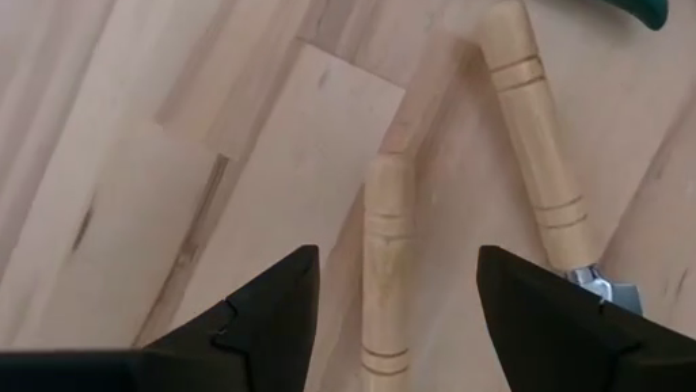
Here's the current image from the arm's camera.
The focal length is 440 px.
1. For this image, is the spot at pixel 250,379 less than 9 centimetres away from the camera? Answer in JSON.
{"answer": true}
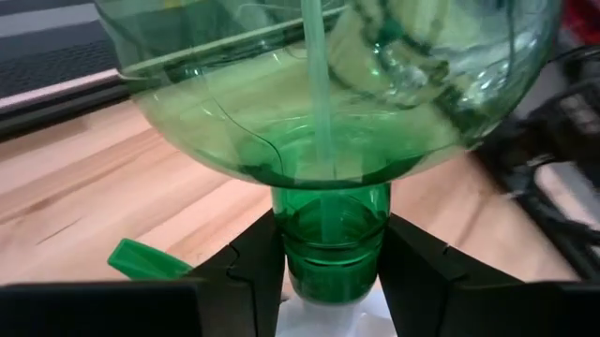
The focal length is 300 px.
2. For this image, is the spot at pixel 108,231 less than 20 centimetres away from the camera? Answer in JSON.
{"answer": false}
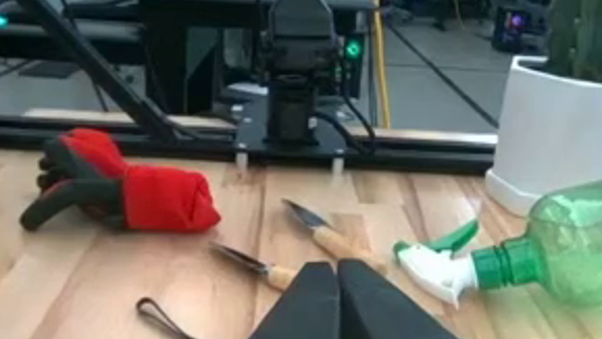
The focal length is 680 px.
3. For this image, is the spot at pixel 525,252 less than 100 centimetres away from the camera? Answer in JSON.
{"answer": true}
